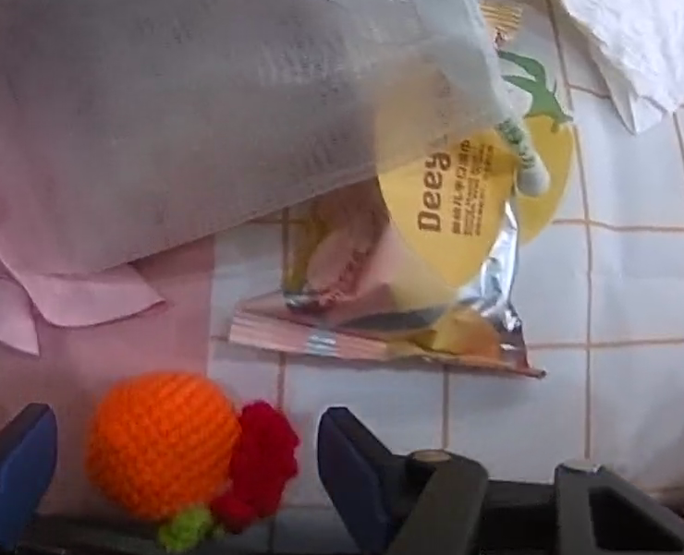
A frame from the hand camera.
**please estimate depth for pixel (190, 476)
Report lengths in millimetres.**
I'd estimate 165 mm.

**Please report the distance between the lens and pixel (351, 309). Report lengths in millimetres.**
Maybe 171 mm.

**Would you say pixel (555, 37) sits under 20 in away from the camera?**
yes

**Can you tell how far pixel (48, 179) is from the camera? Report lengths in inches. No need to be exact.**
About 7 in from the camera.

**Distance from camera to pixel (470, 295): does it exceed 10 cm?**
yes

